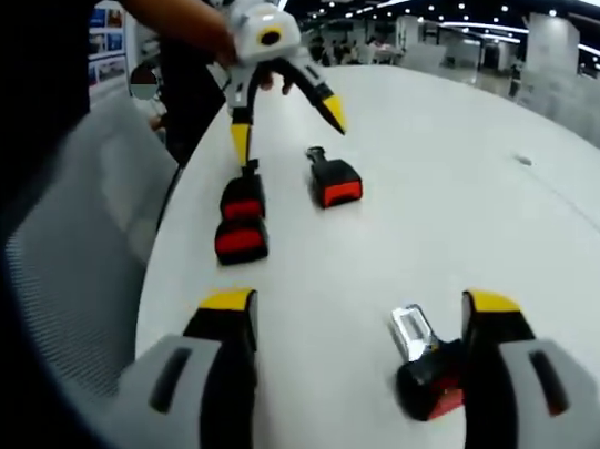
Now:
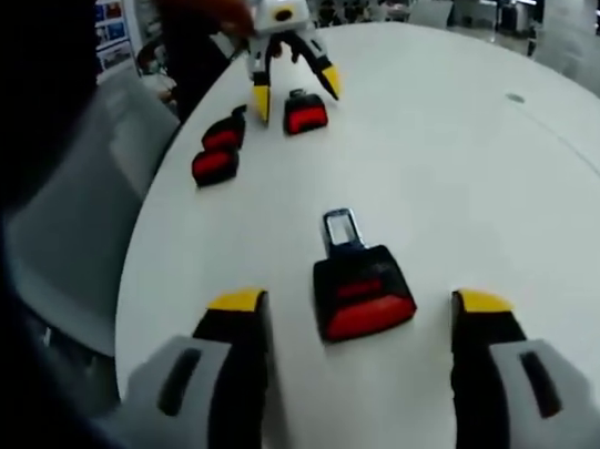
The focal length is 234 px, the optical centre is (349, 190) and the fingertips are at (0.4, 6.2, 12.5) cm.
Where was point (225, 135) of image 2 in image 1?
[249, 205]
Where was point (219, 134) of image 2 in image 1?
[240, 203]
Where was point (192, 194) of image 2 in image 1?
[211, 268]
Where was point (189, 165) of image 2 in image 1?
[211, 239]
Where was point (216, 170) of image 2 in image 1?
[245, 249]
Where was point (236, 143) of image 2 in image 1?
[259, 213]
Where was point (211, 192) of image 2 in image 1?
[237, 271]
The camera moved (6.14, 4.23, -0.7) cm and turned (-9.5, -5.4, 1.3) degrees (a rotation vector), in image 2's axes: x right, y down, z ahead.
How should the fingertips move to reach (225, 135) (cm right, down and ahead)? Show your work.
Same point in image 1: (249, 205)
Lens distortion: too large to triangulate
Depth by eye ≈ 24.1 cm
Right of the camera ≈ -14.5 cm
Down from the camera ≈ -6.4 cm
From the fingertips = (right, down, depth) - fingertips = (-14.5, -6.4, 24.1) - (0.4, 6.2, 12.5) = (-14.9, -12.6, 11.6) cm
Between the fingers? no
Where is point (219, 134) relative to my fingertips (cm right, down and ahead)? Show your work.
Same point in image 1: (240, 203)
Lens distortion: too large to triangulate
Depth by eye ≈ 24.0 cm
Right of the camera ≈ -15.4 cm
Down from the camera ≈ -6.6 cm
From the fingertips = (right, down, depth) - fingertips = (-15.4, -6.6, 24.0) - (0.4, 6.2, 12.5) = (-15.8, -12.8, 11.5) cm
Between the fingers? no
